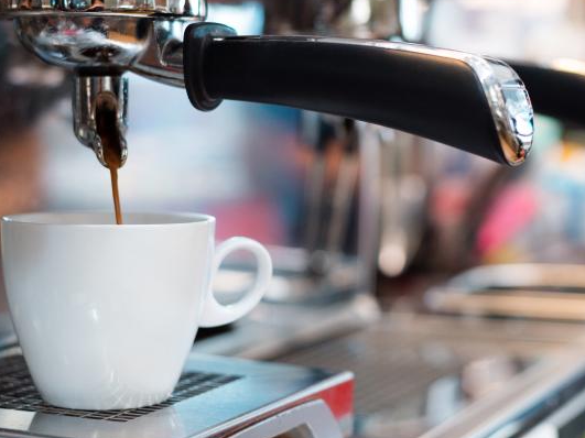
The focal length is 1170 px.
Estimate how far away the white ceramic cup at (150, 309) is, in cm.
46.9
